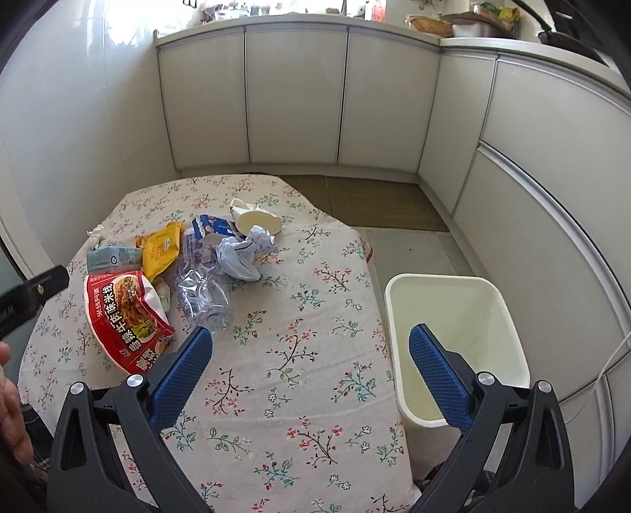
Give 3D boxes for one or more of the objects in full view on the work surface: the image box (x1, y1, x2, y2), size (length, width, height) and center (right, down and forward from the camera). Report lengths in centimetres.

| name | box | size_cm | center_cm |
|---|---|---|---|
| crumpled white paper | [216, 225, 278, 281] | [7.4, 4.0, 7.0] | [-8.6, 0.9, 30.6] |

